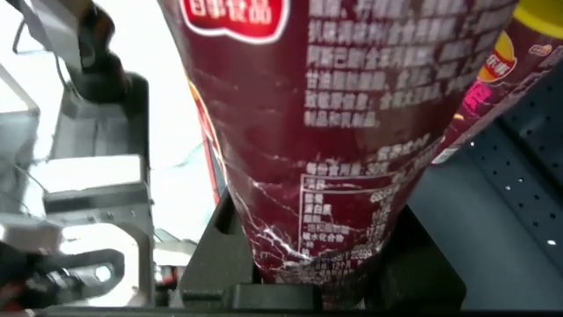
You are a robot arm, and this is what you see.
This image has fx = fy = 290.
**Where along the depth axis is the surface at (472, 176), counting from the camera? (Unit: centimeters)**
~38.5 cm

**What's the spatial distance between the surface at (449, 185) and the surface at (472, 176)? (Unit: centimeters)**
~4.3 cm

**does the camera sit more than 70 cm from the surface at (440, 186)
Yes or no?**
No

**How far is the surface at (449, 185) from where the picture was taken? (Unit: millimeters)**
~372 mm

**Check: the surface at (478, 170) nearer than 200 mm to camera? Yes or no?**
No

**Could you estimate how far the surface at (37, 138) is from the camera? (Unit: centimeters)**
~141.1 cm

